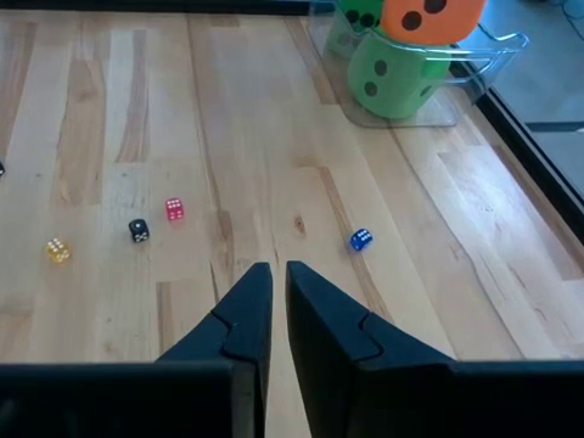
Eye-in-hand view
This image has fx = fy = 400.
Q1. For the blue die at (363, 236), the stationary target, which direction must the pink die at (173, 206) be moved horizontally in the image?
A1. right

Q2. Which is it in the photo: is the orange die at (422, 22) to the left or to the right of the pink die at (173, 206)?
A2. right

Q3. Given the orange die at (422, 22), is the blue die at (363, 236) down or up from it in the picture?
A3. down

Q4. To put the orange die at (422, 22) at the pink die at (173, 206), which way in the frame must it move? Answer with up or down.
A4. down

